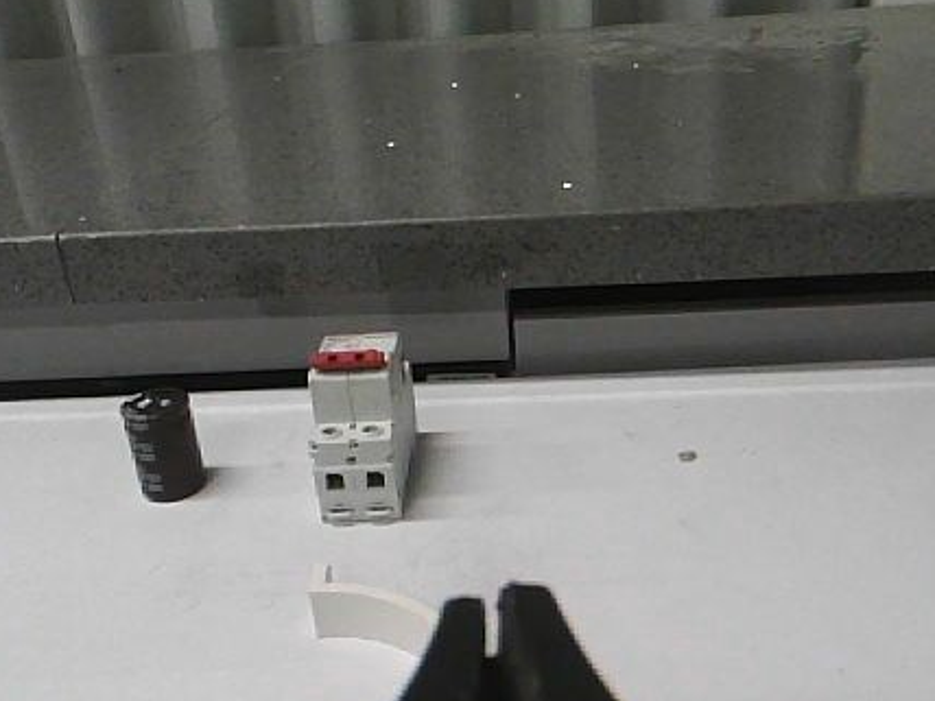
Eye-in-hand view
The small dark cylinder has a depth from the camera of 481 millimetres.
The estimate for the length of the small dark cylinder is 53 millimetres.
